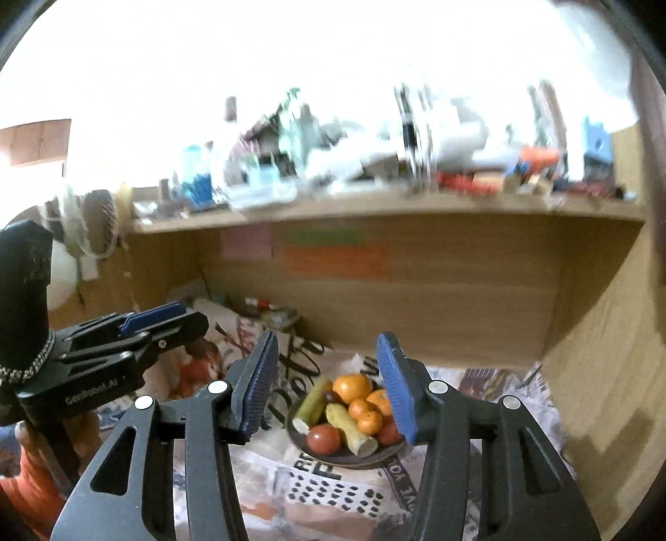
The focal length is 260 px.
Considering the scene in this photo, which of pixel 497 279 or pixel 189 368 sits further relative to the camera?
pixel 189 368

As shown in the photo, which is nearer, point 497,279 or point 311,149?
point 311,149

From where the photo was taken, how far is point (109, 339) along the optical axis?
0.462ft

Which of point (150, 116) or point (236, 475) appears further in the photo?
point (150, 116)

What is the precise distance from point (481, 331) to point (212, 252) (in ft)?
2.005

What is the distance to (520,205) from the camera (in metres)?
0.152

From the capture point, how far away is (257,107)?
45.7cm

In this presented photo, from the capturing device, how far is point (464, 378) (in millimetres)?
413

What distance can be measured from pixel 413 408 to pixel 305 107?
14.50 inches

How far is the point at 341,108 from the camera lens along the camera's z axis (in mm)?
396

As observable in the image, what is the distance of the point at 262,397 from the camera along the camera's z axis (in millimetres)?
85

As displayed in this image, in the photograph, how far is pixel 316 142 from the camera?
327 millimetres

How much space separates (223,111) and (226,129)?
27mm

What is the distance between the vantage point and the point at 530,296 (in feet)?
1.112

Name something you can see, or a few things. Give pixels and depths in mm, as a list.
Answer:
- plate (333,457): 291 mm
- tomato (322,438): 294 mm

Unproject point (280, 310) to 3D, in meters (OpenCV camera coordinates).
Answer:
(-0.095, 0.071, 0.532)

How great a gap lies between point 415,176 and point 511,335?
36.8cm

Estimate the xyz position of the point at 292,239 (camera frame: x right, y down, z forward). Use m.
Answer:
(-0.064, -0.071, 0.496)
